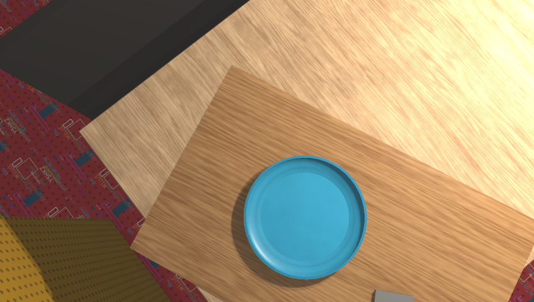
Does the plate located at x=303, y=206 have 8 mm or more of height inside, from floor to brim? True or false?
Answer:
True
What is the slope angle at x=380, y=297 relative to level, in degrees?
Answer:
0 deg
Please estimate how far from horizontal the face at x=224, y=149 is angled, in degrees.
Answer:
0 deg
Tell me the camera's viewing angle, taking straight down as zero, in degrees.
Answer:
8 deg
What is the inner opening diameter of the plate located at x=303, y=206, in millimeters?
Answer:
217 mm
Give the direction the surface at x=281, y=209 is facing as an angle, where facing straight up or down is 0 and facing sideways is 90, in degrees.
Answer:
0 deg
